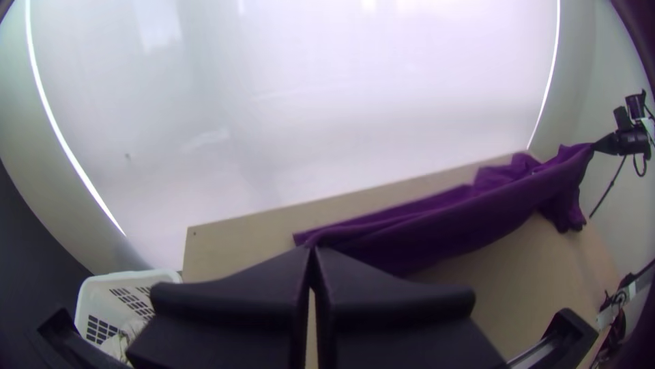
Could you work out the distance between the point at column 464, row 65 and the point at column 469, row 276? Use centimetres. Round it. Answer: approx 56 centimetres
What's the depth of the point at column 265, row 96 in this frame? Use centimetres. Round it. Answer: That's 48 centimetres.
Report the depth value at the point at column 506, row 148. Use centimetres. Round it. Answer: The camera is 76 centimetres from the point at column 506, row 148.
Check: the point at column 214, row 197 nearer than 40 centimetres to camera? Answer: No
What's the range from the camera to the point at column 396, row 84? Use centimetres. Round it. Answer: Roughly 52 centimetres.
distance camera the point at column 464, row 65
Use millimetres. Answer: Approximately 499 millimetres.
